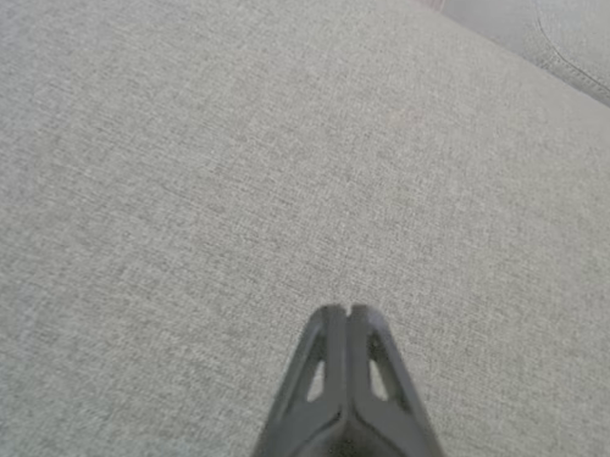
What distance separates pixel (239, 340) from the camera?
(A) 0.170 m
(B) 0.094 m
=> (A) 0.170 m
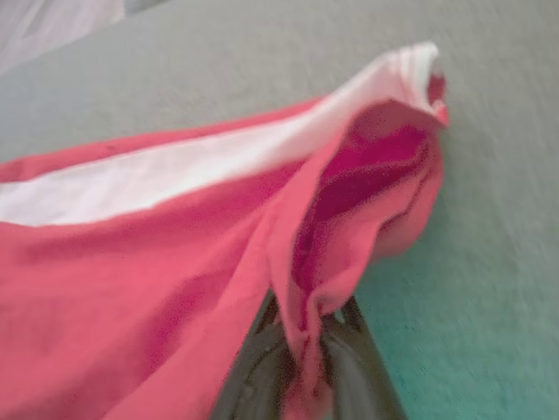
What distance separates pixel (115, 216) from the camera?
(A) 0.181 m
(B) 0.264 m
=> (A) 0.181 m
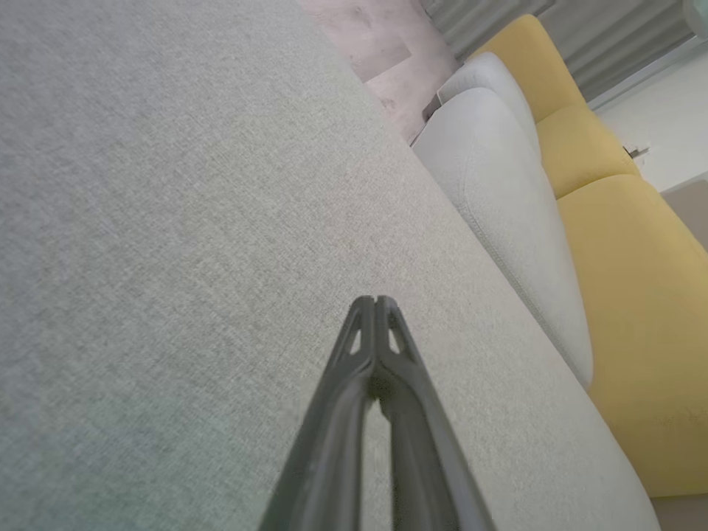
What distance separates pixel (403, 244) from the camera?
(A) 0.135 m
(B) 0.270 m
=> (B) 0.270 m
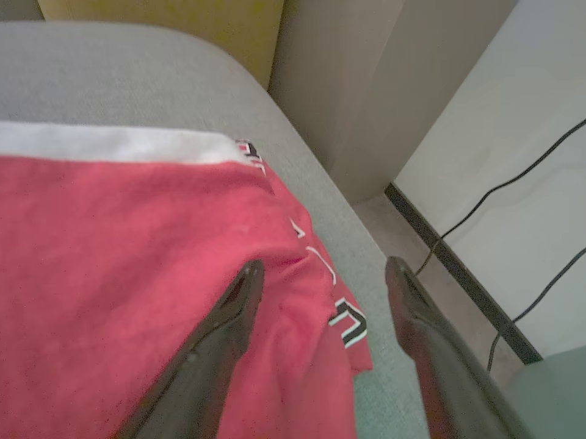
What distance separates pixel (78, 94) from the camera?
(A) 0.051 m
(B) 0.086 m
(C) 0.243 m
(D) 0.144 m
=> (C) 0.243 m
